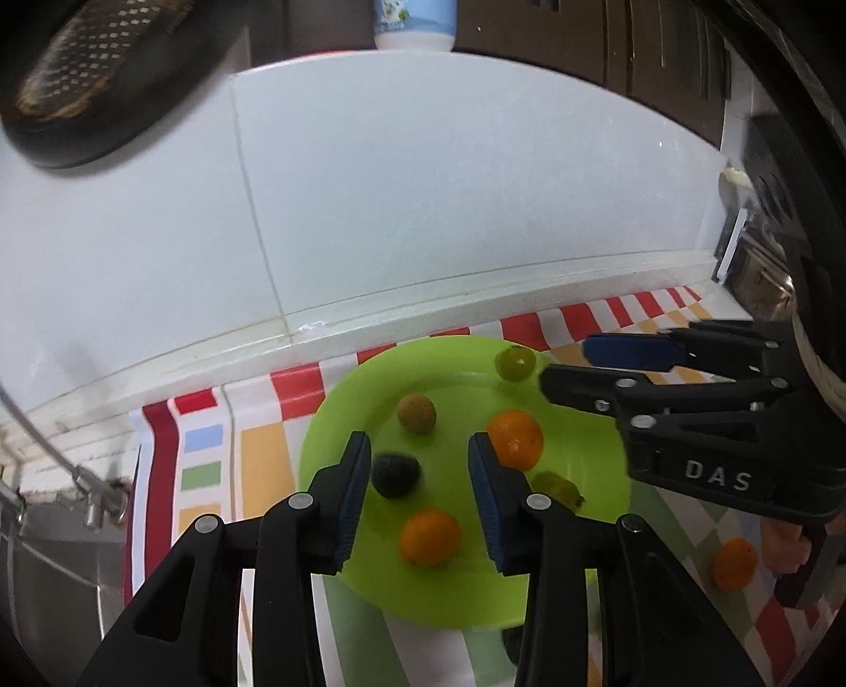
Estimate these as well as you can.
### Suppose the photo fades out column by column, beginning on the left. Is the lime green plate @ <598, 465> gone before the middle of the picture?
no

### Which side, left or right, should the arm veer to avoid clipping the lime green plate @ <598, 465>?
left

